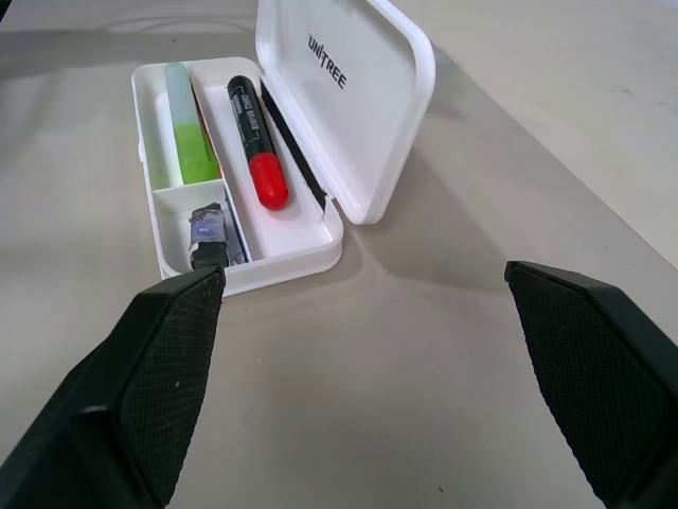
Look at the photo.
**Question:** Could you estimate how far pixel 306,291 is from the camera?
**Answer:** About 0.197 m

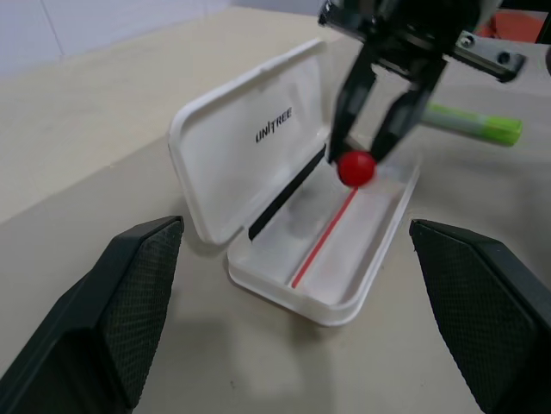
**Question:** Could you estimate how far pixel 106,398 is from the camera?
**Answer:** About 0.065 m

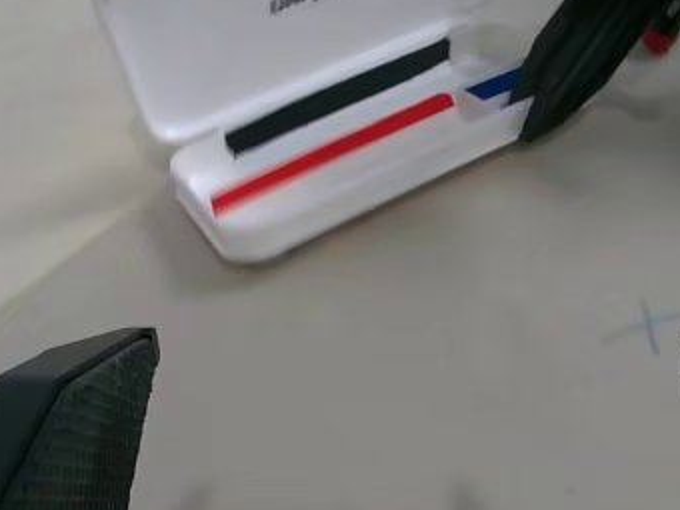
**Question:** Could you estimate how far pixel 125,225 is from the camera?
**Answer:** About 0.342 m

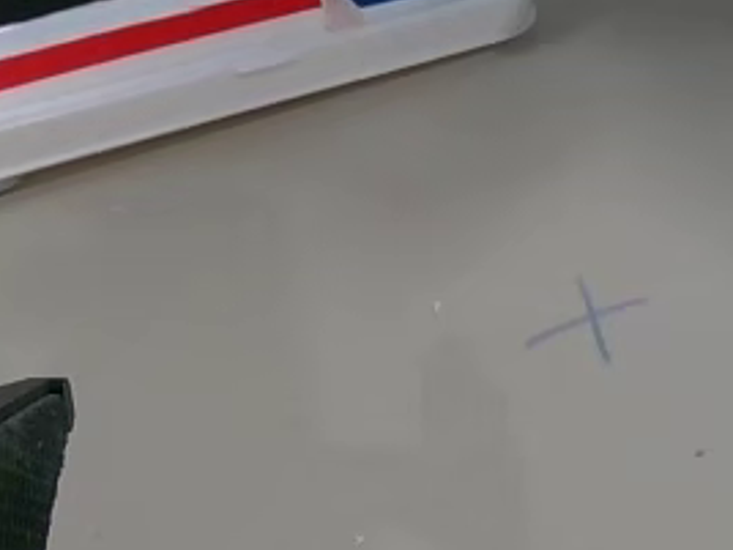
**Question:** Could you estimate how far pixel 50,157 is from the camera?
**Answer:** About 0.281 m

